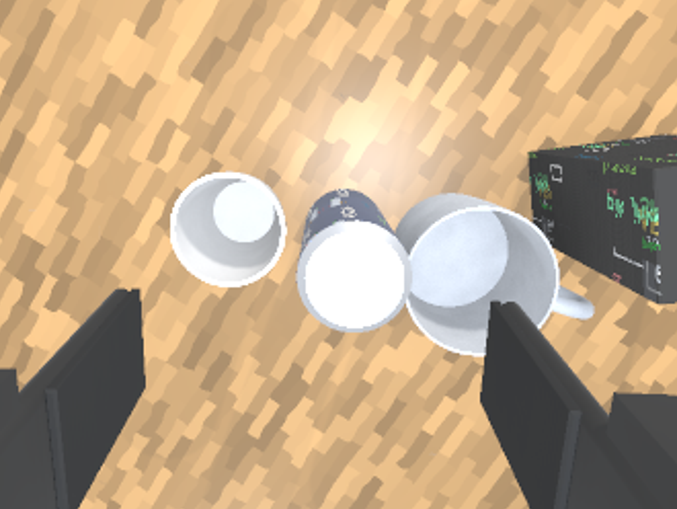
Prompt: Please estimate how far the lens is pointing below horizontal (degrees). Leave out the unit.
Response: 77

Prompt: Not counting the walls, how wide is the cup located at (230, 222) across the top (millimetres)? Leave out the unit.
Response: 61

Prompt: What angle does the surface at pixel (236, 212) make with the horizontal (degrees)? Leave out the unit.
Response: 0

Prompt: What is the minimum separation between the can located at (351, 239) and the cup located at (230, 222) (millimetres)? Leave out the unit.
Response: 10

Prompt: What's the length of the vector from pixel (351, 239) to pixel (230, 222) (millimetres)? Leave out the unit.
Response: 152

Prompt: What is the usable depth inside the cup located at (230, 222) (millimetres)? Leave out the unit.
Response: 66

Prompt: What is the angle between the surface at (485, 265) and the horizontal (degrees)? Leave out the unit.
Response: 0

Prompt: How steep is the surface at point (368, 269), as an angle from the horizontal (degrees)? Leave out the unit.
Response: 0

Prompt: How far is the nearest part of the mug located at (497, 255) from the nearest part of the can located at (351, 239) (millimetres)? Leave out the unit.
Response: 6

